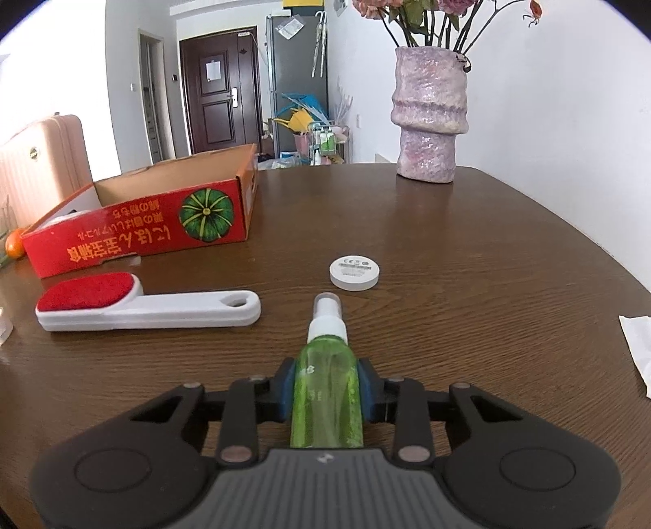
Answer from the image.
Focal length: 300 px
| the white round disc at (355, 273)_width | 4.0 centimetres |
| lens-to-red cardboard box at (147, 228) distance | 27.6 centimetres |
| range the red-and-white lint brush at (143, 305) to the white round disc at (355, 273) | 16.8 centimetres |
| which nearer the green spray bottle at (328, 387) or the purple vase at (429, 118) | The green spray bottle |
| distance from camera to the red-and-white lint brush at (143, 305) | 19.5 centimetres |
